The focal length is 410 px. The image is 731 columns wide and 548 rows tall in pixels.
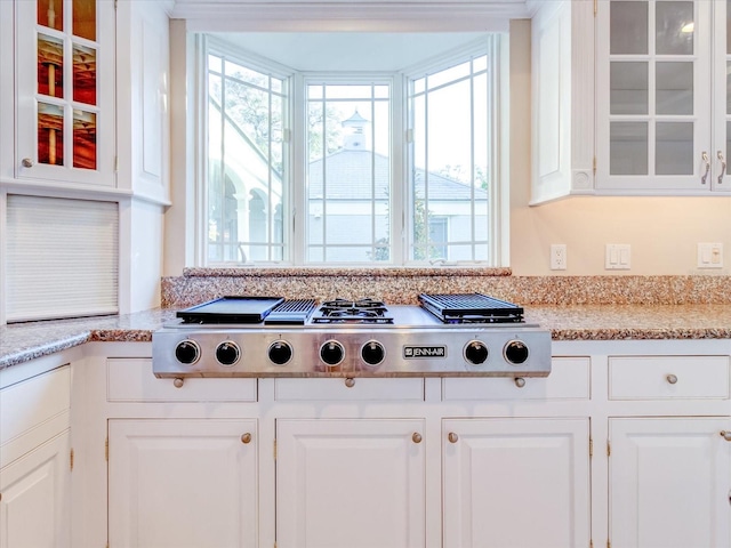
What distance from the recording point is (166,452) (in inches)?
47.0

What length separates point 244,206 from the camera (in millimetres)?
2033

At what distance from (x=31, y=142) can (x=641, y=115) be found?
2.08 metres

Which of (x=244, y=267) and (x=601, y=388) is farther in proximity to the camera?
(x=244, y=267)

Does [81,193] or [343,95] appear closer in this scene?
[81,193]

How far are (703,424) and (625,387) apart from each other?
9.8 inches

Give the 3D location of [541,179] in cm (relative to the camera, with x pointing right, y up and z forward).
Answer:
(74, 40, 173)

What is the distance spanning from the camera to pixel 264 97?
205 centimetres

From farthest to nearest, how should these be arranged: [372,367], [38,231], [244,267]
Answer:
[244,267] > [38,231] > [372,367]

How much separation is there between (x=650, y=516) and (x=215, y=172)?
210cm

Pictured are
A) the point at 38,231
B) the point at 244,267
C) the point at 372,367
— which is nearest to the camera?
the point at 372,367

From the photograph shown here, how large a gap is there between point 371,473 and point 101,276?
120 cm

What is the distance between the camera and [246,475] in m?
1.20

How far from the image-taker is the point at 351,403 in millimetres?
1202

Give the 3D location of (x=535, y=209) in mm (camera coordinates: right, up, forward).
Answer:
(755, 287, 1828)

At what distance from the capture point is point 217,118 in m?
1.95

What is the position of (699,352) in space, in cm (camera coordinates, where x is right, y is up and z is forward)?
(98, -23, 120)

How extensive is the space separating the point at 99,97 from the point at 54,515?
4.31ft

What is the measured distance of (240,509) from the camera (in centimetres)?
120

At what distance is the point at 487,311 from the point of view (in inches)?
50.0

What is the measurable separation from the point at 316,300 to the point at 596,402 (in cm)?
108

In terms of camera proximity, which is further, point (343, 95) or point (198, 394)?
point (343, 95)

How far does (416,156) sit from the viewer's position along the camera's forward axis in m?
2.07
